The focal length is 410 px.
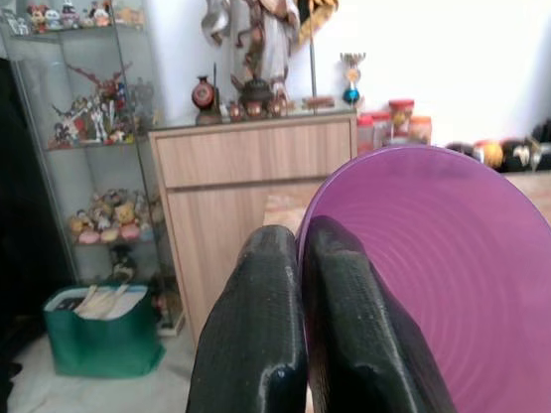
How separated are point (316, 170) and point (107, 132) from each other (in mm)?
785

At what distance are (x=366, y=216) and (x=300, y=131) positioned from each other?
0.952 metres

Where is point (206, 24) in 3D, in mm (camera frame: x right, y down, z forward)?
(-213, -563, 1240)

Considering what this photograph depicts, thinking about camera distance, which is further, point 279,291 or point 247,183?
point 247,183

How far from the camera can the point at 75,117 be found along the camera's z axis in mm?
1399

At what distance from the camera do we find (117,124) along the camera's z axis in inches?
55.26

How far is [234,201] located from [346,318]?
1.082 metres

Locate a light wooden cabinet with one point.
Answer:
(252, 222)

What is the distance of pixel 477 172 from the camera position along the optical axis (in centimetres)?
11.3

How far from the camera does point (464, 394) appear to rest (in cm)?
11.1

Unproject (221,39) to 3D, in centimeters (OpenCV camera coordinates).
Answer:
(-17.1, -52.9, 127.1)

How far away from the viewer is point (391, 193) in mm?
128

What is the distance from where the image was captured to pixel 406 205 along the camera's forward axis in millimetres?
131

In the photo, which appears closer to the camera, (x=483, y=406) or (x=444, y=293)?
(x=483, y=406)

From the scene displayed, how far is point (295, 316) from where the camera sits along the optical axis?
0.063m

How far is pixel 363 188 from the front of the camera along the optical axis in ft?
0.405

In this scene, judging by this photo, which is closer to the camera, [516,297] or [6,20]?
[516,297]
